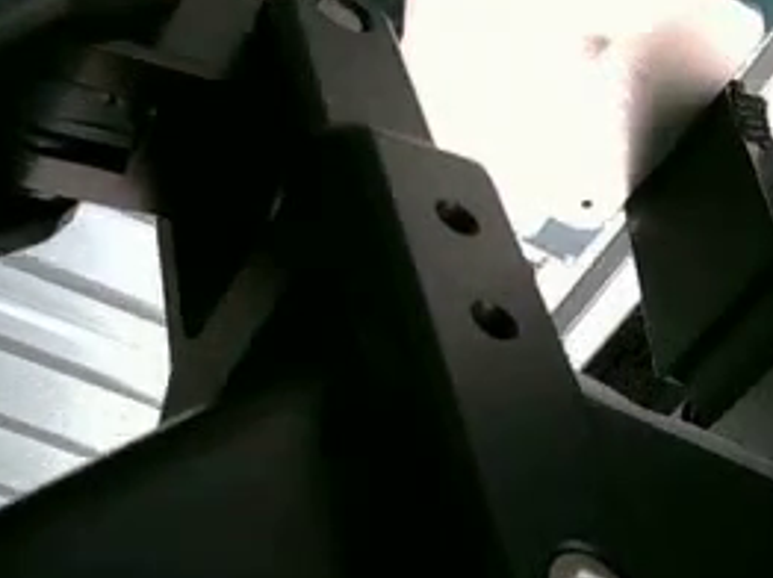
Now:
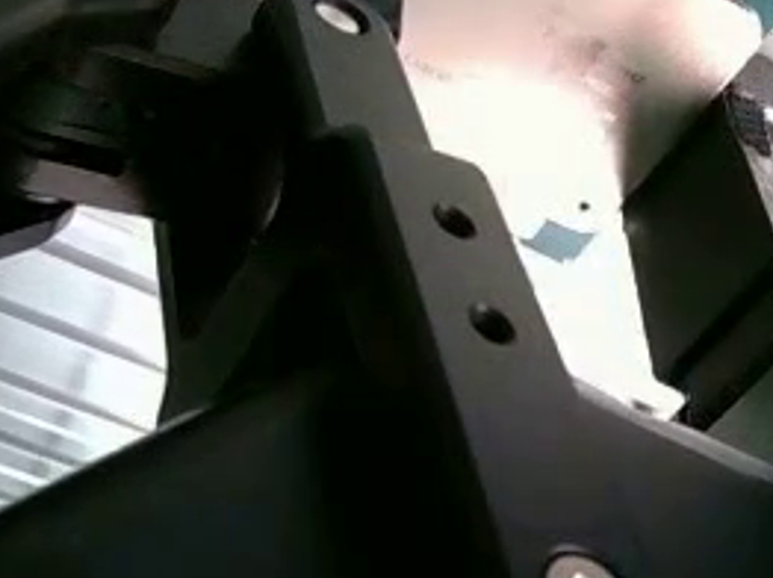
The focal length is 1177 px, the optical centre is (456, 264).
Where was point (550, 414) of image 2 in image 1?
on the gripper
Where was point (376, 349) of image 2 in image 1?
on the gripper
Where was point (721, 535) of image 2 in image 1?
on the gripper
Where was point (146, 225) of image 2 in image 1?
out of view
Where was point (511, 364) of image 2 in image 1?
on the gripper
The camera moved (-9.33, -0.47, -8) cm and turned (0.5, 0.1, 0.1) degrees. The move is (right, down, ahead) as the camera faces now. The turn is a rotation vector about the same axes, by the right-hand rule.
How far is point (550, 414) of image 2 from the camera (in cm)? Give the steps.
Match in image 1: it moves with the camera, so can't triangulate
Depth ~ 7.9 cm
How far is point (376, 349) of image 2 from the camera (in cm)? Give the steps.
Match in image 1: it moves with the camera, so can't triangulate
Depth ~ 8.3 cm
